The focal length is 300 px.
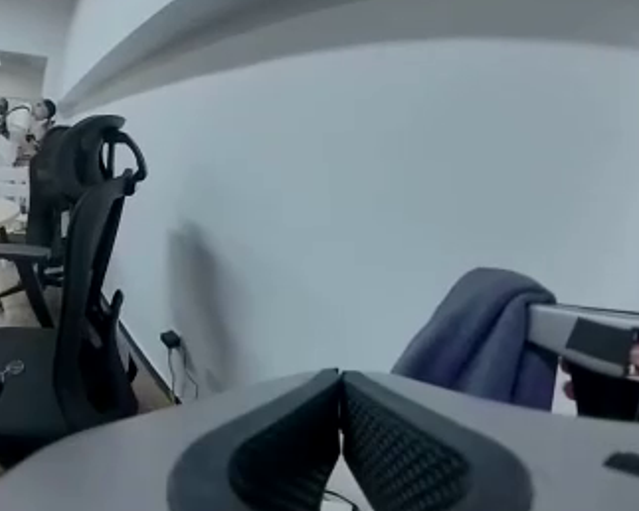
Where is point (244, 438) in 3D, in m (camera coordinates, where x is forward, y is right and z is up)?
(0.068, -0.019, -0.045)

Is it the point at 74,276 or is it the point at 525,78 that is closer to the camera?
the point at 525,78

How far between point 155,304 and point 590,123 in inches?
57.04

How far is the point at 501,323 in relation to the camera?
165 mm

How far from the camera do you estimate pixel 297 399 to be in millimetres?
89

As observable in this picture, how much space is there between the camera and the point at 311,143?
1.856 feet

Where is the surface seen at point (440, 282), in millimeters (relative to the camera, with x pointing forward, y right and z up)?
(446, 188, -44)

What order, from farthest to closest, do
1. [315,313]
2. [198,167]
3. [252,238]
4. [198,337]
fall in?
[198,337], [198,167], [252,238], [315,313]

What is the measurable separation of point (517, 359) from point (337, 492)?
2.343ft

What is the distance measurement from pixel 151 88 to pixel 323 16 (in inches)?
36.72

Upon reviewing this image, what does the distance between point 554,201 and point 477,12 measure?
0.31 m

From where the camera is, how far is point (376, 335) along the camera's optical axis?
1.754 feet

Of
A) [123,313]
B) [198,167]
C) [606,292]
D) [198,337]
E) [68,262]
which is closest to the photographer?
[606,292]

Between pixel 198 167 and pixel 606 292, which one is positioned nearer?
pixel 606 292

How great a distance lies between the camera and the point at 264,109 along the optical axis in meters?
0.64

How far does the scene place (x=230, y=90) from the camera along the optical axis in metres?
0.71

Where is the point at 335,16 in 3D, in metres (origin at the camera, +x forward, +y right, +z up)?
(0.482, 0.026, 0.471)

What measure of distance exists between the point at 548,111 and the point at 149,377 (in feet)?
5.80

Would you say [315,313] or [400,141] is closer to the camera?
[400,141]

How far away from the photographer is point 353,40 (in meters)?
0.47

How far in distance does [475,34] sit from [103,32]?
1.69 metres

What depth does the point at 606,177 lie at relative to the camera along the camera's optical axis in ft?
0.90

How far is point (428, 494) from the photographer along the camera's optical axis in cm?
6.6
